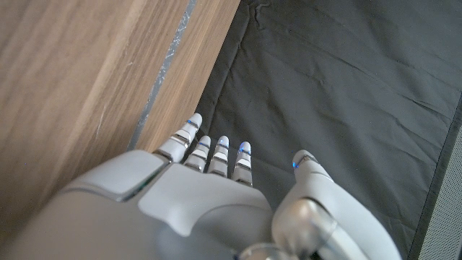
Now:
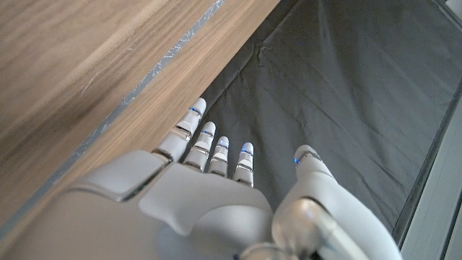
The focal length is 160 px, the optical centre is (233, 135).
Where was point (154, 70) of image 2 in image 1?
[159, 77]
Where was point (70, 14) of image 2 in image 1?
[51, 48]
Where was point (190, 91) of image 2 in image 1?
[197, 83]
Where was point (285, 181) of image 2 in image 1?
[314, 147]
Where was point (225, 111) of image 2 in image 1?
[236, 93]
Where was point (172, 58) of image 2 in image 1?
[174, 56]
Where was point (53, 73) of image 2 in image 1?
[60, 127]
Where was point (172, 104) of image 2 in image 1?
[183, 104]
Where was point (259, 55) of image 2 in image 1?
[257, 17]
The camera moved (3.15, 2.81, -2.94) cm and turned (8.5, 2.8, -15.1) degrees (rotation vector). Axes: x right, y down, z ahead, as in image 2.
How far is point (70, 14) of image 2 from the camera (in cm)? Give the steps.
In image 1: (51, 48)
Lens distortion: small, but non-square pixels can throw off triangulation
Estimated depth ≈ 12.2 cm
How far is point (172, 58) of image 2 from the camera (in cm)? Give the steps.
In image 1: (174, 56)
Lens distortion: small, but non-square pixels can throw off triangulation
Estimated depth ≈ 26.6 cm
